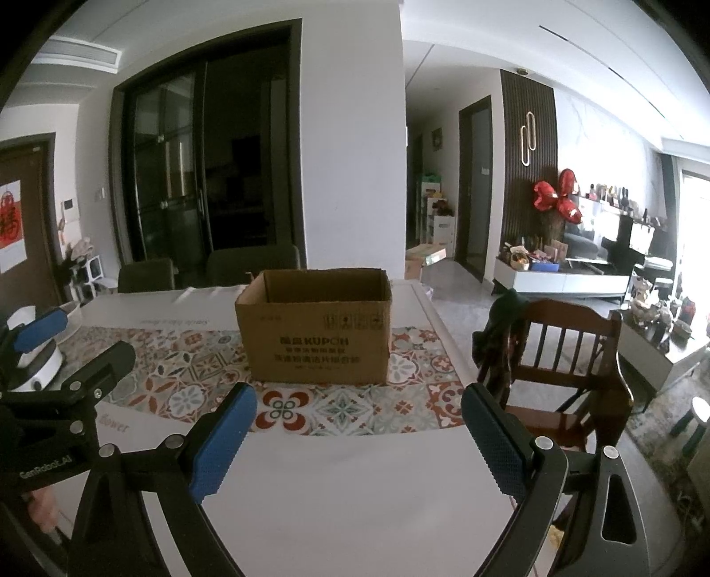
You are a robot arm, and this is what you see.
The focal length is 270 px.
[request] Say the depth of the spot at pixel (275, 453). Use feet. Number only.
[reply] 1.0
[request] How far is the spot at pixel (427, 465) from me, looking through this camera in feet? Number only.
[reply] 1.0
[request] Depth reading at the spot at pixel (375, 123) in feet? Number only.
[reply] 4.2
